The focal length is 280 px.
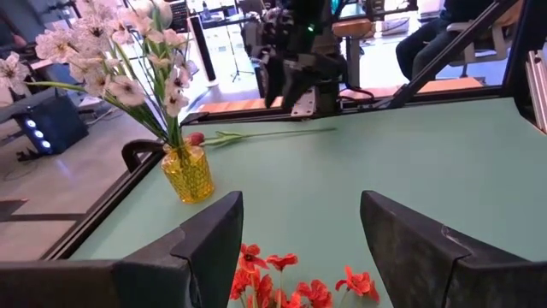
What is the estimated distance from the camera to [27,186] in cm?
249.3

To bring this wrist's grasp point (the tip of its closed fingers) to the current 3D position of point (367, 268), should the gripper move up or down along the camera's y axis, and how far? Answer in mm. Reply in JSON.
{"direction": "down", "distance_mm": 106}

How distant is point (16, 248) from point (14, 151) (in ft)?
6.683

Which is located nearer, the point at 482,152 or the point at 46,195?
the point at 482,152

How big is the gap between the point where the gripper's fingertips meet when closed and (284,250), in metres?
0.260

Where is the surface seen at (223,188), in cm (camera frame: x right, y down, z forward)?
(-9.2, 5.5, 48.2)

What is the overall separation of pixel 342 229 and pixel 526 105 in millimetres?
449

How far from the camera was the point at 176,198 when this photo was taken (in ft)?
1.579

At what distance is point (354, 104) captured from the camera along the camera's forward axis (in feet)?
2.096

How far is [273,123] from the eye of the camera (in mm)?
654

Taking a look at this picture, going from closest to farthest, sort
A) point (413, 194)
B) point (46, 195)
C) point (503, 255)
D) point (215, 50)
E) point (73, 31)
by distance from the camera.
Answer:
point (503, 255) → point (73, 31) → point (413, 194) → point (46, 195) → point (215, 50)

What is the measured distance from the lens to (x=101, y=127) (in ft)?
11.224

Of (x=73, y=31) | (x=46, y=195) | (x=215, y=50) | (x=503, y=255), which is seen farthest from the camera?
(x=215, y=50)

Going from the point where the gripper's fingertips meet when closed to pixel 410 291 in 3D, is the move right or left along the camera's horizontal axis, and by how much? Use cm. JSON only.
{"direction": "right", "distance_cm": 2.6}

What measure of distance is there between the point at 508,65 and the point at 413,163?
0.978 ft

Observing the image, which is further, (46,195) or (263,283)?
(46,195)

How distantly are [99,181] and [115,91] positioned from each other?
2426 mm

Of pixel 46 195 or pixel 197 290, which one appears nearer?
pixel 197 290

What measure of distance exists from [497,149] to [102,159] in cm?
305.6

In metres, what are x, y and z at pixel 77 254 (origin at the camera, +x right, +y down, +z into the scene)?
(-0.295, 0.145, 0.406)

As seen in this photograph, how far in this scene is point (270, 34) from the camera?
39.4 cm

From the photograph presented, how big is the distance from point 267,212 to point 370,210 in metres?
0.326

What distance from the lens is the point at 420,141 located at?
489 millimetres

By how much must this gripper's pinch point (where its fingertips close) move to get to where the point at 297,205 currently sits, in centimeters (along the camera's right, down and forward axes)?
(2.2, 5.4, 30.3)

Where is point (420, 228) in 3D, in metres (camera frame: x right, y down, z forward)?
(0.038, 0.019, 0.072)

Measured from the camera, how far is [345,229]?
14.15 inches

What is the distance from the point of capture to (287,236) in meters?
0.367
